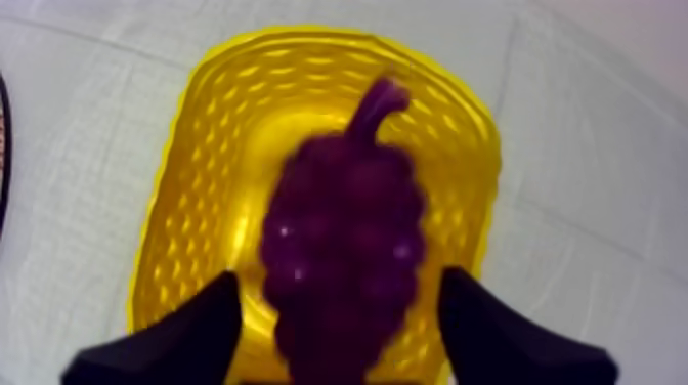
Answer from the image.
1. Locate a yellow basket and estimate the distance from the camera (millimeters).
(205, 92), 193 millimeters
2. Is the spot at pixel (428, 85) less than 110 millimeters away from where the picture was taken? Answer yes or no.
no
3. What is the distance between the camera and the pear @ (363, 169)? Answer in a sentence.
I can't see the pear here.
